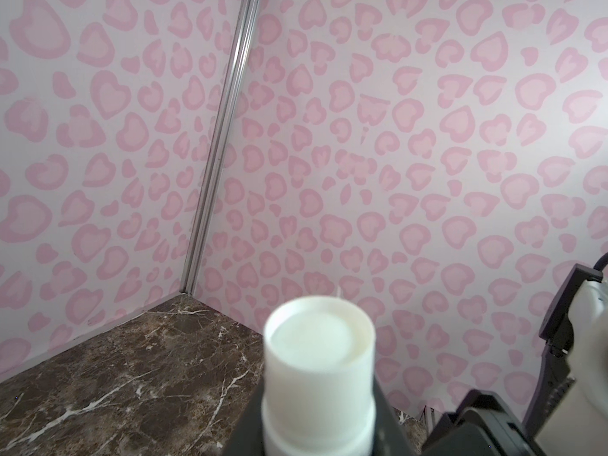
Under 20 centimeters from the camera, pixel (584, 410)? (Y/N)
Y

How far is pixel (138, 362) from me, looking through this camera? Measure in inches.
23.6 inches or so.

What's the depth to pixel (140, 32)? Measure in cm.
Roughly 53.9 centimeters.

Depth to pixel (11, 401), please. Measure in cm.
Pixel (11, 401) sits about 46.7 centimeters away.

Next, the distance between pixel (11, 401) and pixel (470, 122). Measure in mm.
Just about 952 millimeters.

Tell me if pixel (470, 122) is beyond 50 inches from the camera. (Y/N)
N

